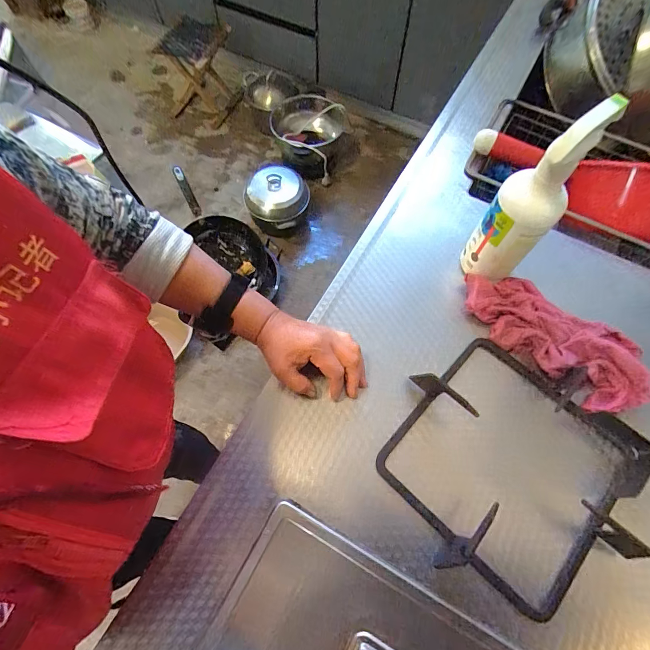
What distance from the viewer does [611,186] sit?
1.711ft

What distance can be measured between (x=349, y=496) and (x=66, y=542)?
25.1cm

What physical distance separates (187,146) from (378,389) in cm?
177.0

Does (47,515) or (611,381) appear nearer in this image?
(47,515)

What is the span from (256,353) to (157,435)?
1000mm

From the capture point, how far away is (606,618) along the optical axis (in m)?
0.407

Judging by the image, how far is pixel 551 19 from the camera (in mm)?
751

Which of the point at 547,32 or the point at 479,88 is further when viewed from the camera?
the point at 547,32

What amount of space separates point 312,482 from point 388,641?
15.3cm

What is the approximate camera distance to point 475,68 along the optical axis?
26.53 inches

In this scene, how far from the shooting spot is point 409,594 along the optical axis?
33.9 cm

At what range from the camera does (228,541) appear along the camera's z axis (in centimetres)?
36.3

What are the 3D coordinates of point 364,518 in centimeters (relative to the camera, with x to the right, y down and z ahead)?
(4.2, 20.4, 37.0)

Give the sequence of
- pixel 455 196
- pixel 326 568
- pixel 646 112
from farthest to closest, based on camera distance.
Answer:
pixel 646 112
pixel 455 196
pixel 326 568

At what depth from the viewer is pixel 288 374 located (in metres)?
0.399

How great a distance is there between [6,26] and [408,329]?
9.038 ft

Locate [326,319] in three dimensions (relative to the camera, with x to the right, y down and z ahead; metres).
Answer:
(0.002, -0.006, 0.460)

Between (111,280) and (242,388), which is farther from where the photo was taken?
(242,388)

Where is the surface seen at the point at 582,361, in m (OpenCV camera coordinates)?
(0.303, 0.043, 0.411)

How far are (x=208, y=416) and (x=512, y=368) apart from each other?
3.319ft

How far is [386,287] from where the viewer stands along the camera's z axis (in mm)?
486

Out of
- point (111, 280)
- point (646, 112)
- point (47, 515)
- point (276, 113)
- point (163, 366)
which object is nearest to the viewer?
point (47, 515)

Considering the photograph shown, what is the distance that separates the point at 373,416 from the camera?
418 millimetres
